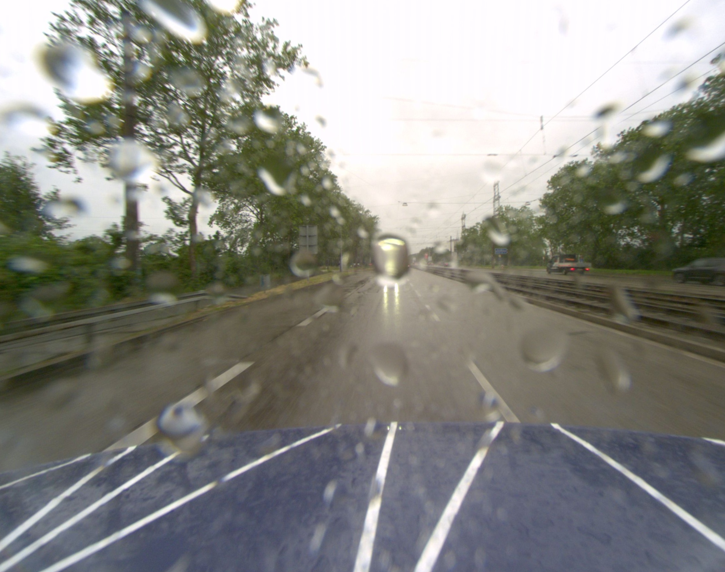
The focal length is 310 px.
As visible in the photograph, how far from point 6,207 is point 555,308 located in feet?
78.1

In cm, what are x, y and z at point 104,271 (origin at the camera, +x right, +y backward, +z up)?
(-1029, -1392, 63)

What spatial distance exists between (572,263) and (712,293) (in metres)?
21.3

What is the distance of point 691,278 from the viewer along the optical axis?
17.5 metres

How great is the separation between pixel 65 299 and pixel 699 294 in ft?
69.3

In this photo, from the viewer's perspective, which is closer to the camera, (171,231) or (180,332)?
(180,332)

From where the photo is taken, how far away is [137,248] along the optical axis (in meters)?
13.6

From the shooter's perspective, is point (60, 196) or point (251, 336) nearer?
point (251, 336)

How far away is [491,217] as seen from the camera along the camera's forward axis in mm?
68023

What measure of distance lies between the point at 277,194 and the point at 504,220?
5948cm

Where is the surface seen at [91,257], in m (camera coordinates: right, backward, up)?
(-9.88, -12.72, 1.11)

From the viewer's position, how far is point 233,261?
2425 centimetres

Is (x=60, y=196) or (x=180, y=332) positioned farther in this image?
(x=60, y=196)

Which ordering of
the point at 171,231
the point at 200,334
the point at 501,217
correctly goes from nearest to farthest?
the point at 200,334 < the point at 171,231 < the point at 501,217

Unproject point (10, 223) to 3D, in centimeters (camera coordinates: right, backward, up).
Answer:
(-1854, -1870, 343)

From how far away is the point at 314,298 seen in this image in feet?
51.3

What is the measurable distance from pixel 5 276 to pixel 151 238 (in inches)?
228

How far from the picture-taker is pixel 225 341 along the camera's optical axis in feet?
24.7

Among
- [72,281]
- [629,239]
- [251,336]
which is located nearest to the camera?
[251,336]

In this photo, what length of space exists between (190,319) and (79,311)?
10.5 ft

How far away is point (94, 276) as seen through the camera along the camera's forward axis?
1206 cm

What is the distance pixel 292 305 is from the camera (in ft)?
43.1

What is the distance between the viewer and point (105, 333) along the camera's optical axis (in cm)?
874
